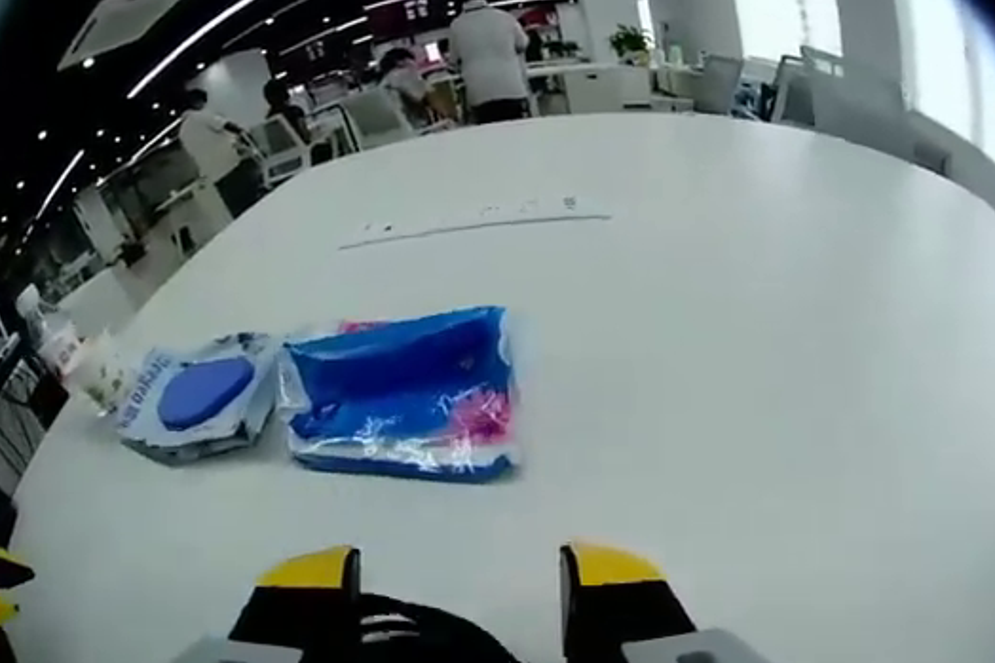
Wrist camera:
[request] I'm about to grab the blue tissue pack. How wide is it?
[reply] Around 7.9 centimeters
